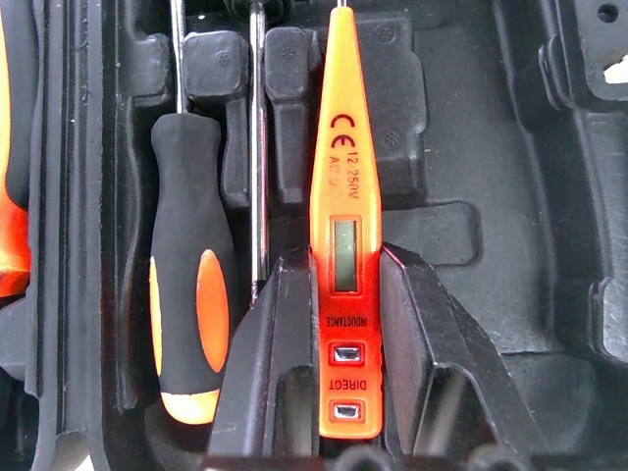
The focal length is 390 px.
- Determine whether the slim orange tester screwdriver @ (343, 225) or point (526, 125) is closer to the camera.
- The slim orange tester screwdriver @ (343, 225)
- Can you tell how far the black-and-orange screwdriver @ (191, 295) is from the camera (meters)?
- Around 0.097 meters
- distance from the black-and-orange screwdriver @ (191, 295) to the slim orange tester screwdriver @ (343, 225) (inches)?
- Around 1.7 inches
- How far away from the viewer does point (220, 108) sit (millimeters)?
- Around 110 millimeters
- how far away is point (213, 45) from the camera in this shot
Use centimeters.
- Around 10.7 centimeters
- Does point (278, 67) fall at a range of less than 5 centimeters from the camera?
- No
